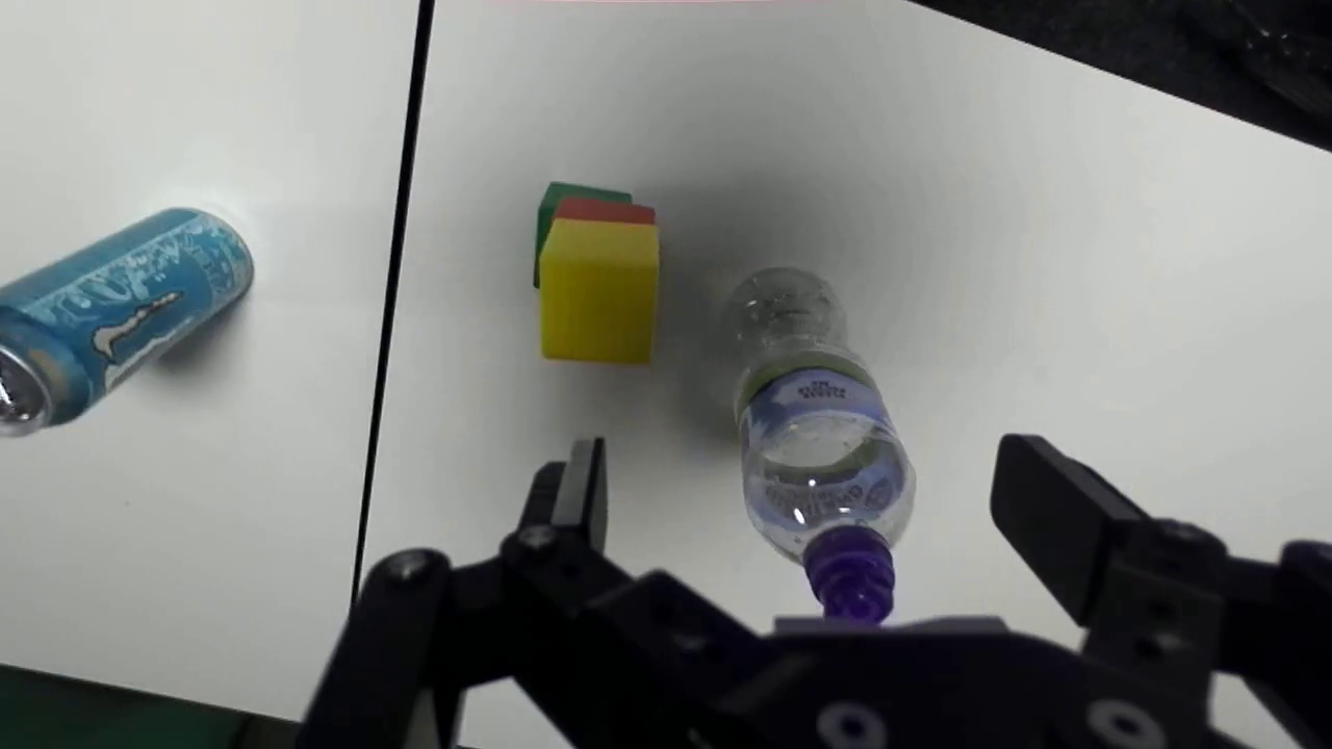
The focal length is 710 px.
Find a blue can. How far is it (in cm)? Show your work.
Position in the image: (134, 301)
Edge pixels: (81, 249), (137, 369)
Span in pixels = √((137 - 81)² + (369 - 249)²) = 132 px
Real span ≈ 6.8 cm
Distance = focal length · real span / span in pixels = 710 · 6.8 / 132 = 36.6 cm
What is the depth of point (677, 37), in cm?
38.6
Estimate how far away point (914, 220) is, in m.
0.435
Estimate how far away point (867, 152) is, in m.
0.416
